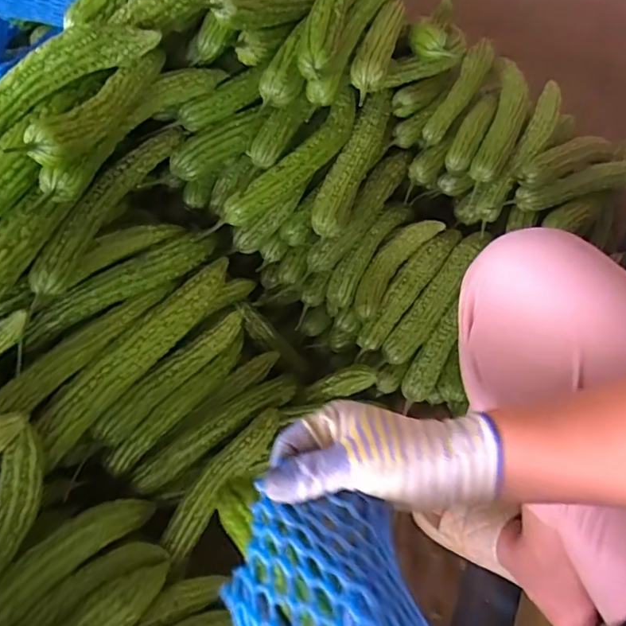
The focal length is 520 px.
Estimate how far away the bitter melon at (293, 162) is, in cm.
71.4
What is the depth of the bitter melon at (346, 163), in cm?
74.5
